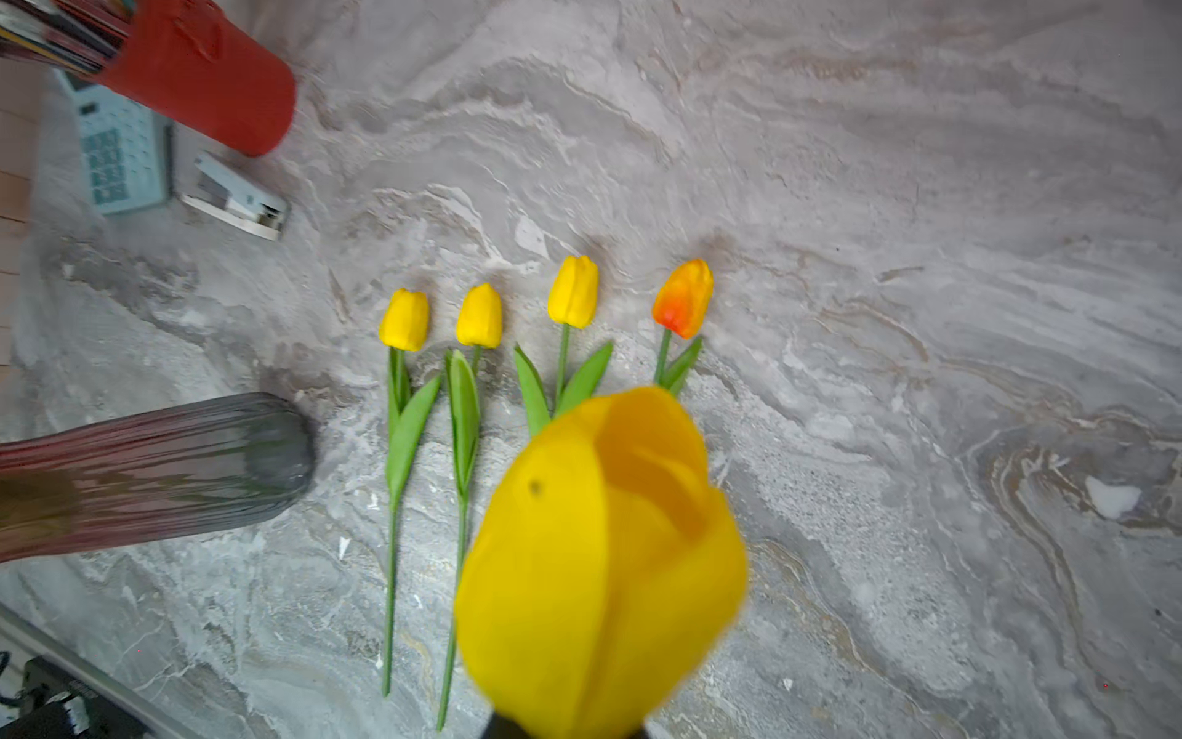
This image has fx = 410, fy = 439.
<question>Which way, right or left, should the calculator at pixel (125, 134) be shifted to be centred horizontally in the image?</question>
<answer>Right</answer>
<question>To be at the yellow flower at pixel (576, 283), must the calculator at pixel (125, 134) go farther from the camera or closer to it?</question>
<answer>Closer</answer>
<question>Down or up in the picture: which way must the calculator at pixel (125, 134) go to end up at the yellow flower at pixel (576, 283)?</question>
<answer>Down</answer>
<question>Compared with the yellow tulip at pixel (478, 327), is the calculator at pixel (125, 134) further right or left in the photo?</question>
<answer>Left</answer>
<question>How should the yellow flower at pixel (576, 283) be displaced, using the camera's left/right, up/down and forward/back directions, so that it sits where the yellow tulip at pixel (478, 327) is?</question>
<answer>69 mm to the left, 25 mm down and 22 mm forward</answer>
